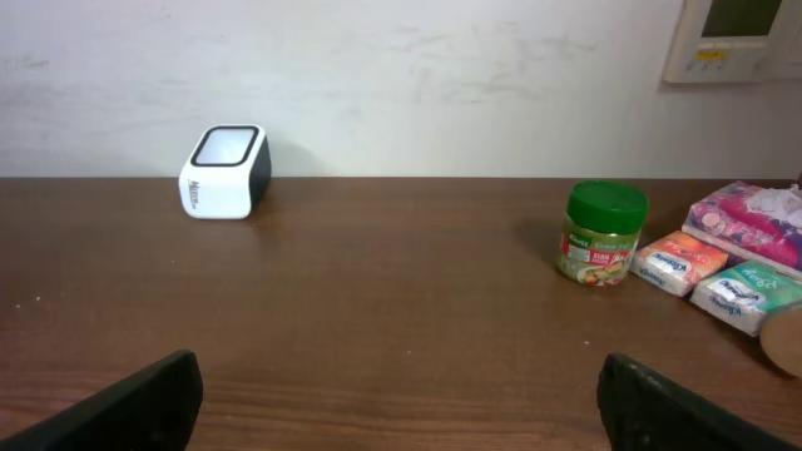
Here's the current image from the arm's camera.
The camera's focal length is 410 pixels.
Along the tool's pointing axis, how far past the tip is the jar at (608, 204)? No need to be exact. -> 0.26 meters
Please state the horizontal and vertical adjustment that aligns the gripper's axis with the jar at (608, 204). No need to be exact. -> 0.18 meters to the right and 0.06 meters down
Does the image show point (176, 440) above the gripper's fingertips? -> no
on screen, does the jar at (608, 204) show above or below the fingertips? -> above
